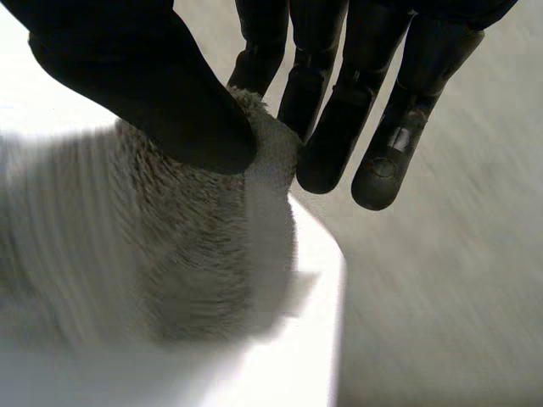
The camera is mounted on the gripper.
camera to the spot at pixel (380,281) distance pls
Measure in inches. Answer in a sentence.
In this image, the depth of the spot at pixel (380,281) is roughly 24.0 in.
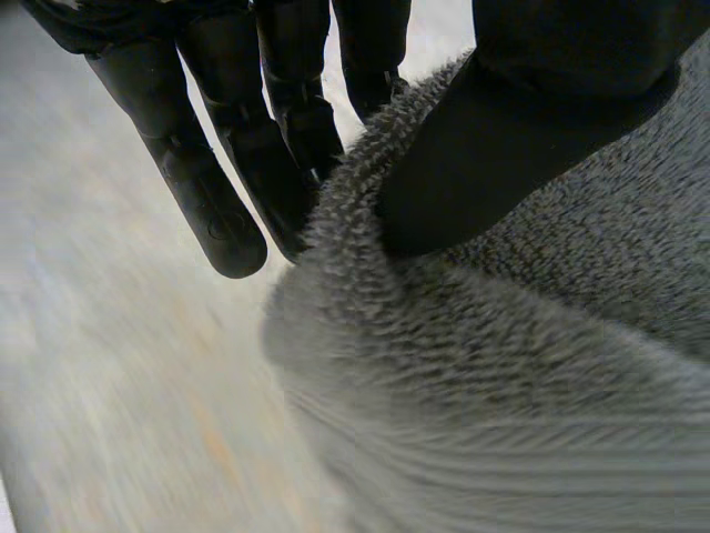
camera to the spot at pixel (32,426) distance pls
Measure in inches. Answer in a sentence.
In this image, the depth of the spot at pixel (32,426) is roughly 20.6 in.
